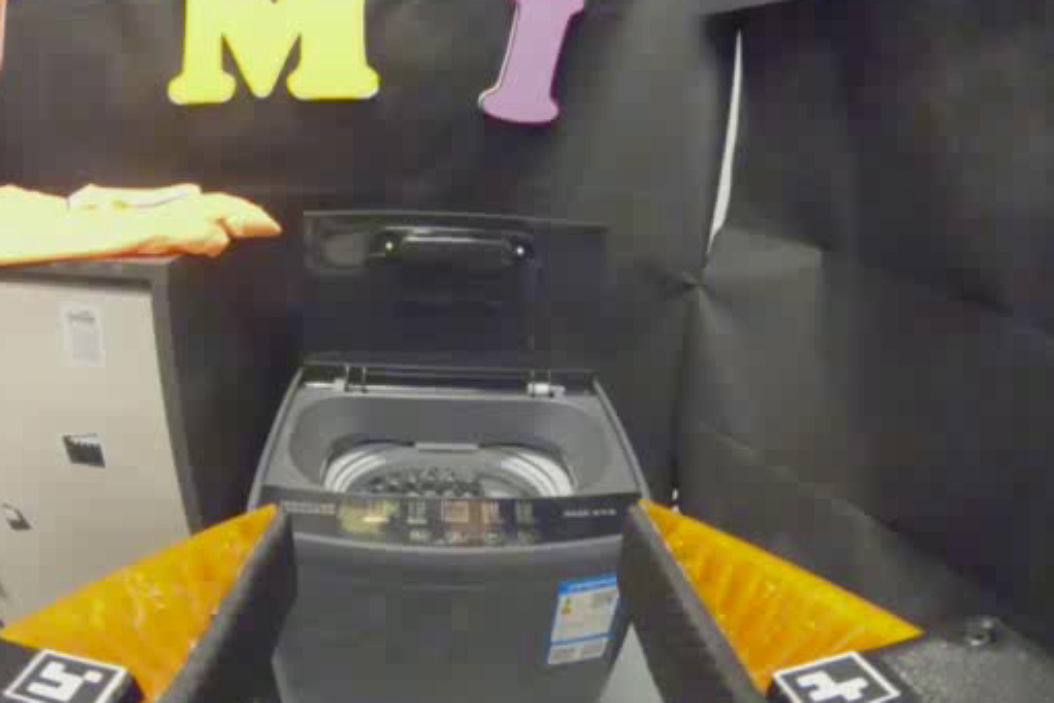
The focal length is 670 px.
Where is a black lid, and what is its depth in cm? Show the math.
Location: (446, 289)
Opposite edges: (306, 288), (599, 296)
Size in the image = √((599 - 306)² + (296 - 288)²) = 293 px
Actual size ≈ 36.6 cm
Distance = focal length × actual size / size in the image = 670 × 36.6 / 293 = 83.7 cm
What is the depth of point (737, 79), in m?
1.09
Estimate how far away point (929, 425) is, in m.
0.67
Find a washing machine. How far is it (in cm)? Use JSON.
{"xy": [446, 464], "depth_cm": 79.8}
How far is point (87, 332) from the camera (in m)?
0.49
